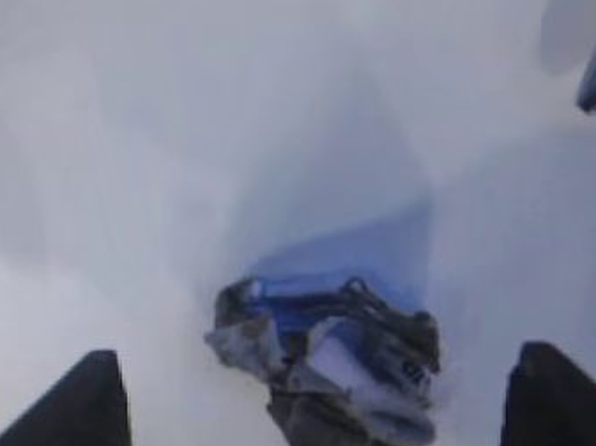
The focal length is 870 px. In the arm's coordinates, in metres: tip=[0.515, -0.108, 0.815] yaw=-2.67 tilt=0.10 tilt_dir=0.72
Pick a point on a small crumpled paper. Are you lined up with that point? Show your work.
Small crumpled paper: pixel (336, 372)
Going straight down, the gripper lands at: (310, 361)
Offset right in the picture ≈ 0.004 m
Offset up in the picture ≈ 0.000 m
Picture right, in the arm's axes = (cos(yaw), sin(yaw)) = (cos(-2.67), sin(-2.67)) = (-0.891, -0.454)
Picture up, in the arm's axes = (-sin(yaw), cos(yaw)) = (0.454, -0.891)
Move = offset right · picture right + offset up · picture up = 0.004 · (-0.891, -0.454) + 0.000 · (0.454, -0.891) = (-0.004, -0.002) m
Target = tip + move = (0.515, -0.108) + (-0.004, -0.002) = (0.511, -0.110) m
Length of the move = √((-0.004)² + (-0.002)²) = 0.004 m
Lined up (within 0.02 m)? 0.004 < 0.02, so yes
